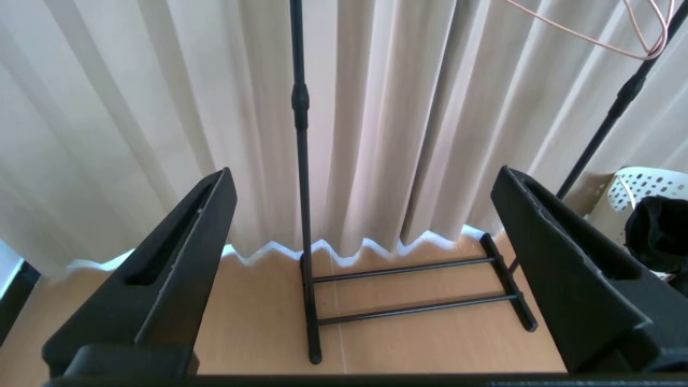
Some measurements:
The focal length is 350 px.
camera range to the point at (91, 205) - 115.0 centimetres.
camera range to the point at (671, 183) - 134.9 centimetres.
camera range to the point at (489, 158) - 121.3 centimetres.
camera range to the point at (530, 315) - 123.4 centimetres.
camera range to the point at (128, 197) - 114.6 centimetres.
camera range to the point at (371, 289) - 132.8 centimetres.
